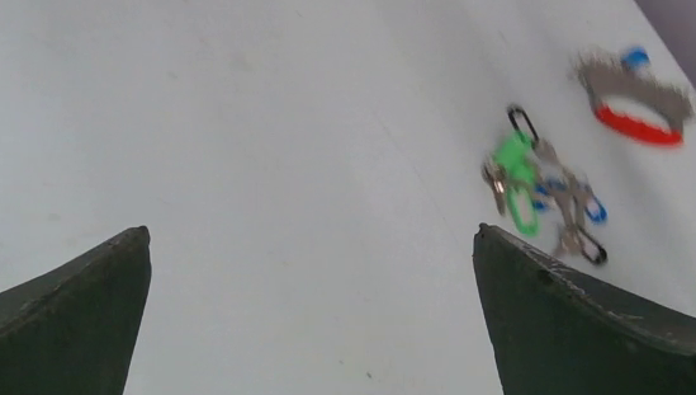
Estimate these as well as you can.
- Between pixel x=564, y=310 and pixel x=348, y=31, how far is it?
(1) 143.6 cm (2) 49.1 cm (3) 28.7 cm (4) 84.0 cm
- (2) 49.1 cm
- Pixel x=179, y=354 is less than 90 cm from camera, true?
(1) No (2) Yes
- (2) Yes
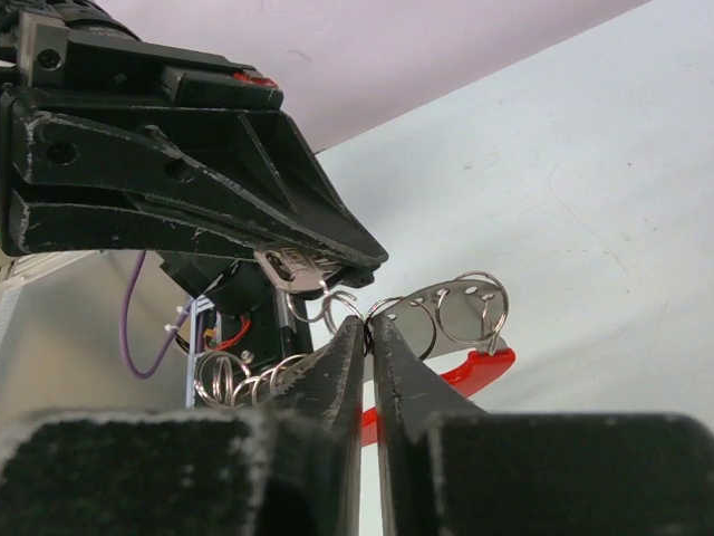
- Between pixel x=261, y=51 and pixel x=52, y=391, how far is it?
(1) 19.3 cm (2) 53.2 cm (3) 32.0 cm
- (2) 53.2 cm
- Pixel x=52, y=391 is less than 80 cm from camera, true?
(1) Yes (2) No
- (1) Yes
